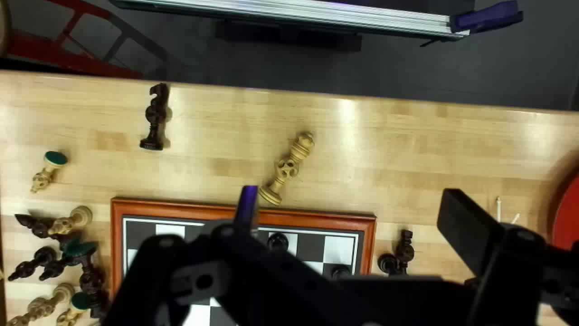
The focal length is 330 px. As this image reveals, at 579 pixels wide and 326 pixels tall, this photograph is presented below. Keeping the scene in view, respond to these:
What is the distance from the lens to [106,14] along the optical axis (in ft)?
4.153

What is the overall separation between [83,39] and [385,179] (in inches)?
53.18

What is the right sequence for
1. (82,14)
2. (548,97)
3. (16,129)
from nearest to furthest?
1. (16,129)
2. (82,14)
3. (548,97)

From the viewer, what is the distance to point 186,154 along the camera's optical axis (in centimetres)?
46.6

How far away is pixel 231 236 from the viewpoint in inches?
4.38

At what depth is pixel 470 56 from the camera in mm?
1335

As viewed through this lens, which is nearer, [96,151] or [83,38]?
[96,151]

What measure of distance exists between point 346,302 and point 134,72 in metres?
1.391

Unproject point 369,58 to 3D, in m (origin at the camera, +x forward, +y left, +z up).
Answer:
(1.324, -0.314, 0.419)

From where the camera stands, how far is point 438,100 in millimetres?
1357

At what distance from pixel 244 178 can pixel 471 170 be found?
325 millimetres

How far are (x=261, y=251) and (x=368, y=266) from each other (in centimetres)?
41.8

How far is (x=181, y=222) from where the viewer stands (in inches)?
18.22

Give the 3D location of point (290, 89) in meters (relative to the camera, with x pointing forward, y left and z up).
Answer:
(1.334, 0.002, 0.299)

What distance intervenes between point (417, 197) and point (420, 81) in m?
1.005

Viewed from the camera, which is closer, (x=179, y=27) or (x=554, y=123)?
(x=554, y=123)

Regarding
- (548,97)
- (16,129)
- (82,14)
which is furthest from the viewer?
(548,97)

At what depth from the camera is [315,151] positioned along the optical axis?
468mm

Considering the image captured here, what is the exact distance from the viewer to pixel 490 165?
0.475 metres

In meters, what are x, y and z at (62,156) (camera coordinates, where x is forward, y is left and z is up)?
(0.458, 0.314, 0.009)

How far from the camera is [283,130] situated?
0.462m

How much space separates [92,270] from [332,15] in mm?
512
